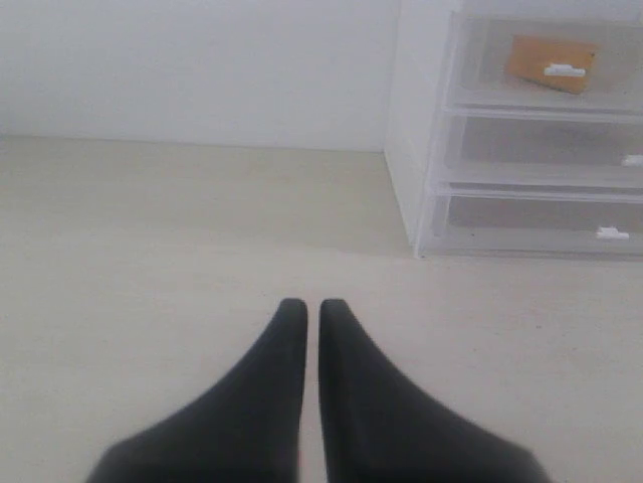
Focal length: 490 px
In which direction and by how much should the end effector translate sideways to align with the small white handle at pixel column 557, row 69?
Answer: It comes to 18.5 centimetres to the right.
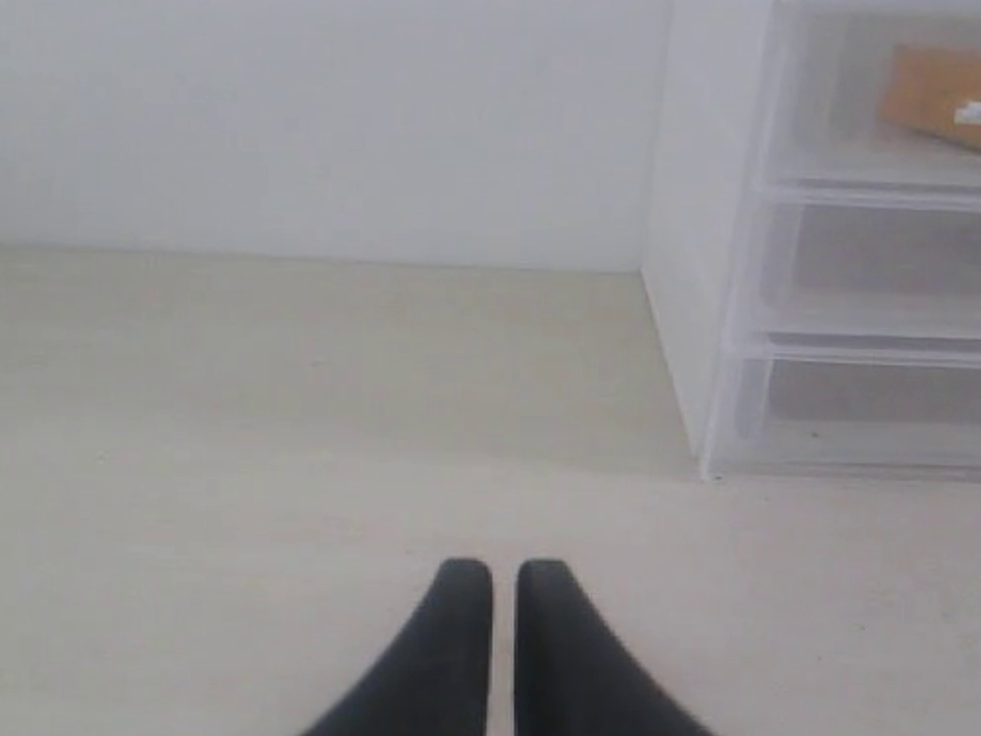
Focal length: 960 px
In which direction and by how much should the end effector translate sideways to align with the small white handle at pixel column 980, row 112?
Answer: It comes to 18.6 centimetres to the right.
